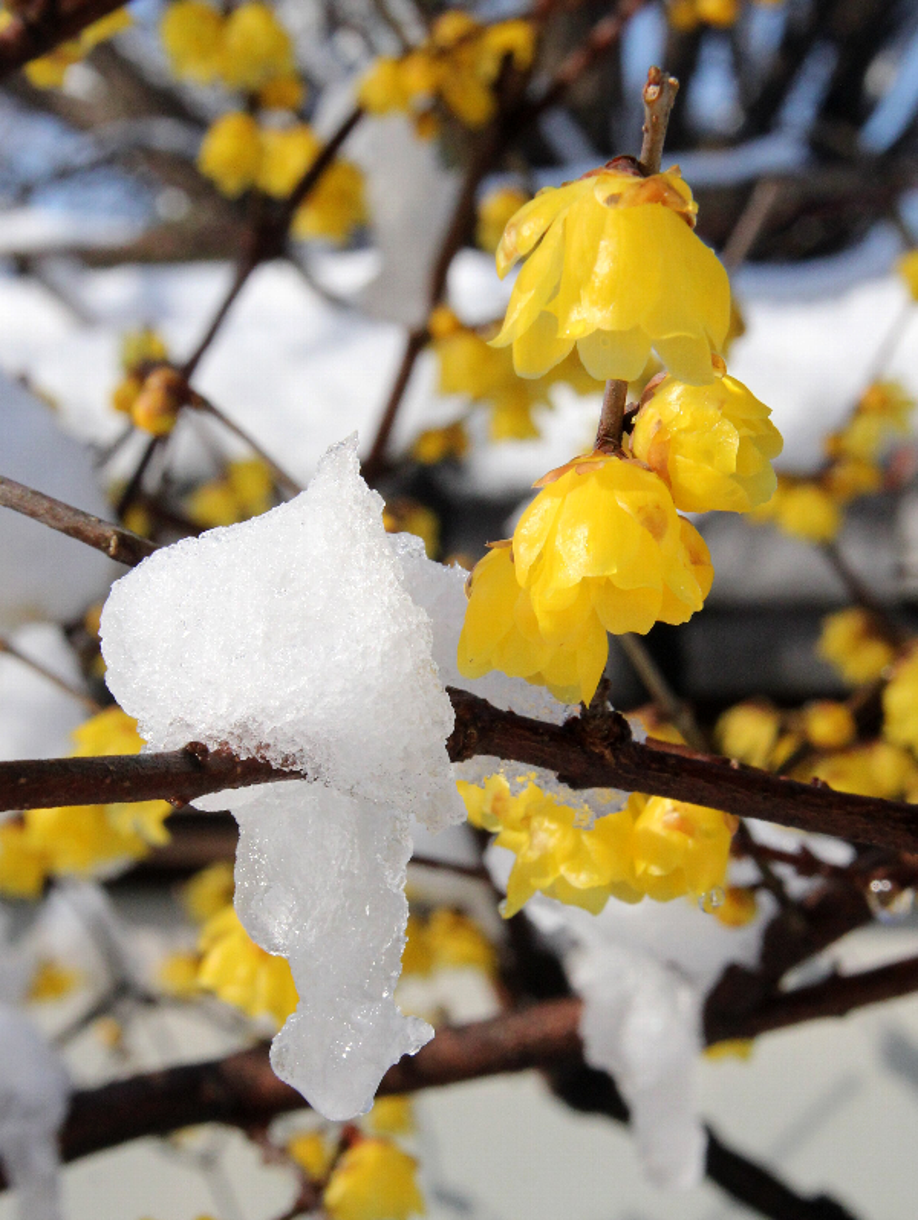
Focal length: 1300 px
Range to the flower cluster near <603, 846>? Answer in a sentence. From where the picture was taken, the flower cluster near <603, 846> is about 14.2 centimeters away.
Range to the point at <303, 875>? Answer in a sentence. From where the picture was taken, the point at <303, 875> is about 13.0 centimeters away.
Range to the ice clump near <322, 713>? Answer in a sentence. From where the picture was taken, the ice clump near <322, 713> is about 12.1 centimeters away.
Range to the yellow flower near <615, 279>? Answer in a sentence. From where the picture was taken, the yellow flower near <615, 279> is about 11.4 centimeters away.
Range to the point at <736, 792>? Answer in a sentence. From where the picture was taken, the point at <736, 792> is about 13.3 centimeters away.
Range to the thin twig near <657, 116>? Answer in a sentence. From where the picture was taken, the thin twig near <657, 116> is about 11.3 centimeters away.
